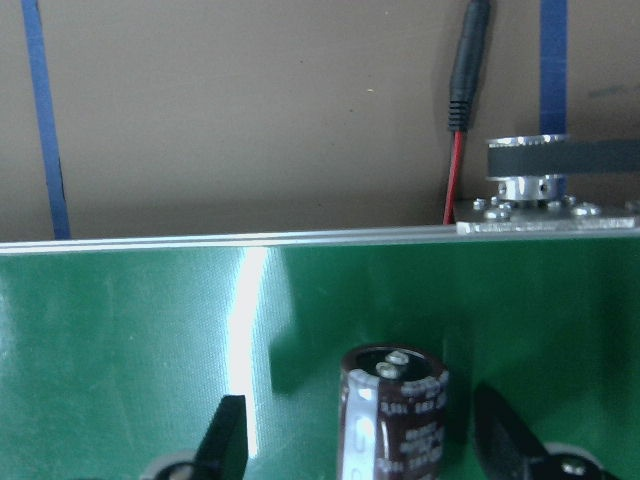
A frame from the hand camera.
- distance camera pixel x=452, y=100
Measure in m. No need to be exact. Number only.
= 0.19
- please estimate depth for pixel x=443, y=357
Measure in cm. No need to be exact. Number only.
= 14
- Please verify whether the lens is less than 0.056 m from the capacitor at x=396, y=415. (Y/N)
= N
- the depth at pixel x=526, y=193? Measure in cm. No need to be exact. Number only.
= 16
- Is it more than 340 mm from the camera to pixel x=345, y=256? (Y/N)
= N
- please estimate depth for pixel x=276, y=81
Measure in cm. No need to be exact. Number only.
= 21
